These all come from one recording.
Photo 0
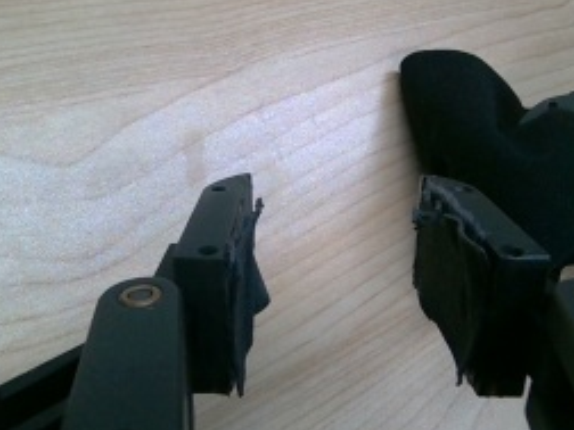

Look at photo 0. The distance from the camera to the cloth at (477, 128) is 15.0 centimetres.
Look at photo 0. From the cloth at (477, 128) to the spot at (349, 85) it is 4.3 centimetres.
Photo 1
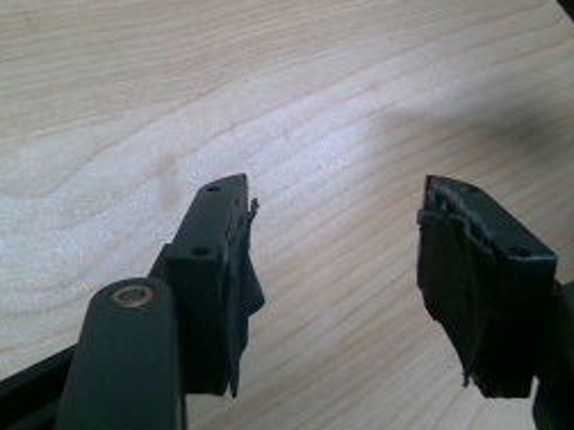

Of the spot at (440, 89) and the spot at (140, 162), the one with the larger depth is the spot at (440, 89).
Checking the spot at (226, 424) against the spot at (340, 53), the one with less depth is the spot at (226, 424).
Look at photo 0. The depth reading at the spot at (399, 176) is 16.3 centimetres.
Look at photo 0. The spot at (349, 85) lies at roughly 16.4 centimetres from the camera.
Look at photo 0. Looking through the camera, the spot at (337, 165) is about 15.6 centimetres away.
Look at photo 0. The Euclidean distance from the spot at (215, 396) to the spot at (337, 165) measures 7.7 centimetres.
